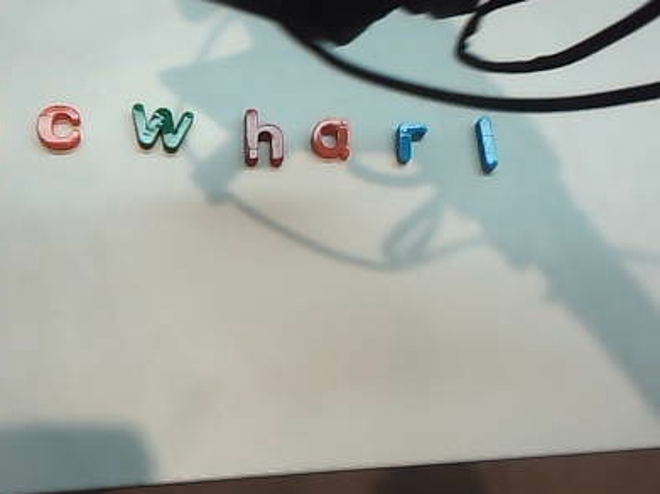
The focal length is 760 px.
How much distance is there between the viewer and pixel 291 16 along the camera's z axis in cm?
27.4

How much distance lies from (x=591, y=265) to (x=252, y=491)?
62.1cm

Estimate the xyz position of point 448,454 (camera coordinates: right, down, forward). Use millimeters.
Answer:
(59, 104, 390)

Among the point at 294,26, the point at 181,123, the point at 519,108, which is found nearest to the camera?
the point at 294,26

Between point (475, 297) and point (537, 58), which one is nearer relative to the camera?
point (475, 297)

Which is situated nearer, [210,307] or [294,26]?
[294,26]

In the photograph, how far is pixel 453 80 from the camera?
18.38 inches

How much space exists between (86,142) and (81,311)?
0.305 feet

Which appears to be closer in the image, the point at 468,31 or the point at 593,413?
the point at 593,413

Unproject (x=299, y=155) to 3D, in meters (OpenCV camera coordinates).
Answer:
(-0.017, -0.051, 0.426)

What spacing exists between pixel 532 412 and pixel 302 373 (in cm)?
12.2

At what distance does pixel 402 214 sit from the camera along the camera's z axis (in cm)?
42.8

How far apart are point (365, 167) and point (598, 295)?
0.147 meters

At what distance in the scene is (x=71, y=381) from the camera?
35.9 centimetres

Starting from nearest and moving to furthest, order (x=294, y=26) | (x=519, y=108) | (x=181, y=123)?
(x=294, y=26)
(x=181, y=123)
(x=519, y=108)

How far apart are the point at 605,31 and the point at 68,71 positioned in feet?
1.085

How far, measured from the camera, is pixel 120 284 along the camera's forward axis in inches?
14.95

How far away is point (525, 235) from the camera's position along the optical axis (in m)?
0.441

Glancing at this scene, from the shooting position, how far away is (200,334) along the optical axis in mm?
380

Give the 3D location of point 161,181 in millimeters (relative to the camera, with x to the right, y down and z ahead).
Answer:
(-90, -35, 403)

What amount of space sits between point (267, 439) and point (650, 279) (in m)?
0.237

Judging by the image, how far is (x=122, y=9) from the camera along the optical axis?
17.01 inches

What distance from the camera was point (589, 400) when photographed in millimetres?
417
